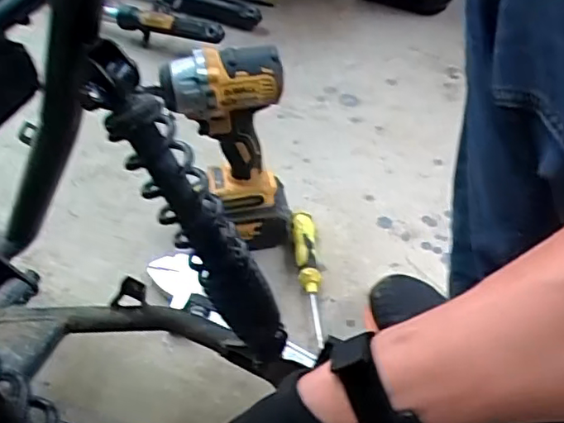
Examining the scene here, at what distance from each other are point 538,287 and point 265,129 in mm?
698

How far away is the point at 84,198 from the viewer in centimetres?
84.0

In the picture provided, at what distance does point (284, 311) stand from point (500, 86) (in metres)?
0.422

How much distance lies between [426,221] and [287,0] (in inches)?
28.41

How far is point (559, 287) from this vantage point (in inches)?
10.58

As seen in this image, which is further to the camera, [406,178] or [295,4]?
[295,4]

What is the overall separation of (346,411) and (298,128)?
2.258 feet

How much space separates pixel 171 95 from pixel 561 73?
384 millimetres

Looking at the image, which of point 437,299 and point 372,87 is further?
point 372,87

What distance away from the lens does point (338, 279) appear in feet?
2.435

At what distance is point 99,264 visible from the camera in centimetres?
75.3

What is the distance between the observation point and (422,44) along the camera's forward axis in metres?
1.135

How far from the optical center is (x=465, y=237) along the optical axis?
0.486m

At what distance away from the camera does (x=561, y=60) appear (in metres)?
0.319

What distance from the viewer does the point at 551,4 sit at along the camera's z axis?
31.3 centimetres

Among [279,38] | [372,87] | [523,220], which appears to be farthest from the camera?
[279,38]

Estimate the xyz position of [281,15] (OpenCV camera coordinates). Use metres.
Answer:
(-0.001, -0.402, 1.230)

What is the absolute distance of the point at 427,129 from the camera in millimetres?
965

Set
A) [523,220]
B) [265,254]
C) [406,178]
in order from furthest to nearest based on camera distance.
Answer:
[406,178] > [265,254] > [523,220]

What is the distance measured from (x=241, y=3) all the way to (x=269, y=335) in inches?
32.80

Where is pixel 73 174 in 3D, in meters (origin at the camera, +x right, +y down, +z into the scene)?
(-0.297, -0.052, 0.856)

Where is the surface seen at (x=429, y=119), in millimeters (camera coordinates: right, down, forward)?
(243, -152, 989)

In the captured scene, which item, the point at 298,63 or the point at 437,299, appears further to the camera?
the point at 298,63
